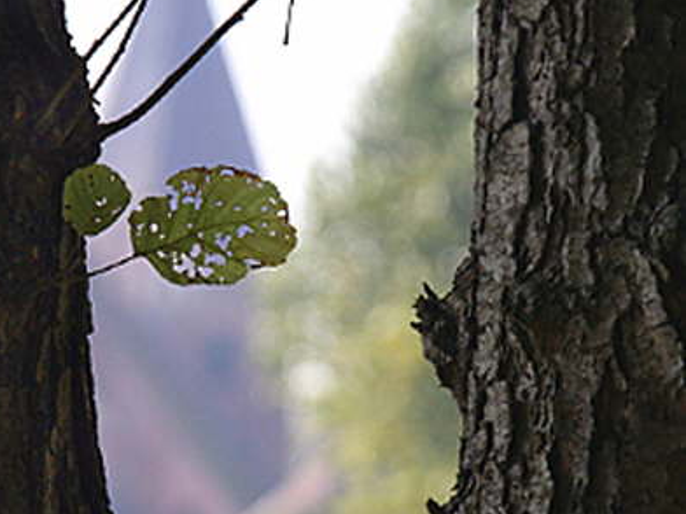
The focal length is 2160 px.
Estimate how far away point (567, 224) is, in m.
1.115
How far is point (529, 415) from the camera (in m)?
1.110
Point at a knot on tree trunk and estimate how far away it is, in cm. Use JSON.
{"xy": [447, 329], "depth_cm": 117.3}
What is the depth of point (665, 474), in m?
1.077
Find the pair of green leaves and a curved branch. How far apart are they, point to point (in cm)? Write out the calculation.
Pair of green leaves: pixel (189, 221), depth ≈ 106.4 cm
Curved branch: pixel (252, 0), depth ≈ 112.7 cm
Gap across the image ≈ 12.0 cm
Depth gap = 112.7 - 106.4 = 6.3 cm
Distance = sqrt(gap across the image^2 + depth gap^2) = sqrt(12.0^2 + 6.3^2) = 13.6 cm
